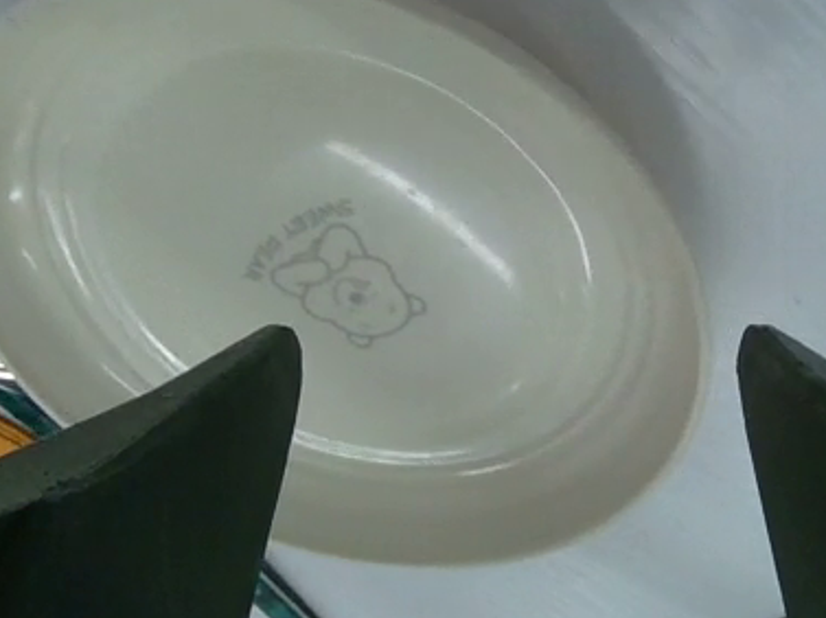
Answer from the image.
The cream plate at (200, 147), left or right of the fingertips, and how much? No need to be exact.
Left by 8 cm
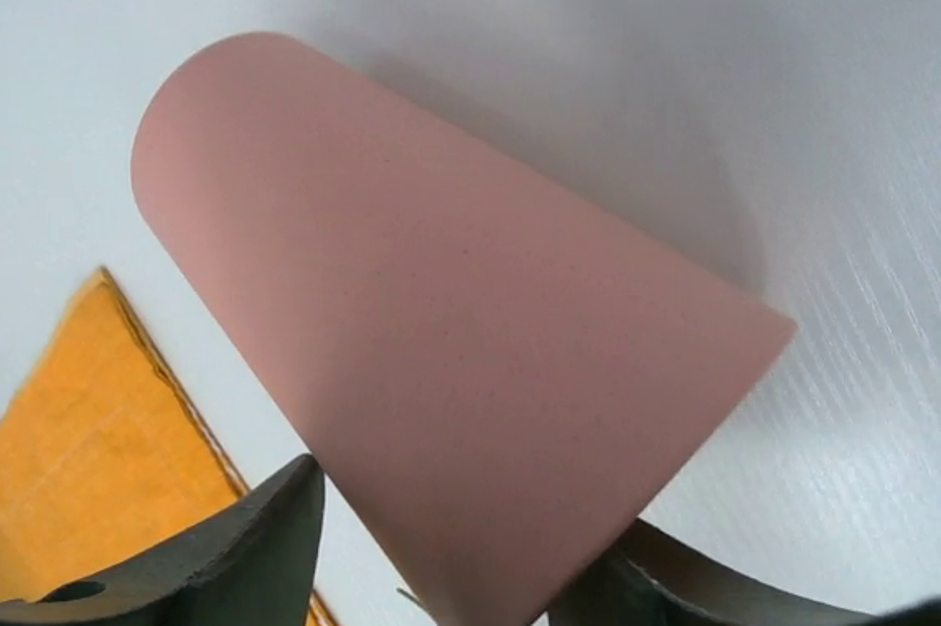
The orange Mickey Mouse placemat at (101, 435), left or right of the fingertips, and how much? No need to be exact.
Left by 18 cm
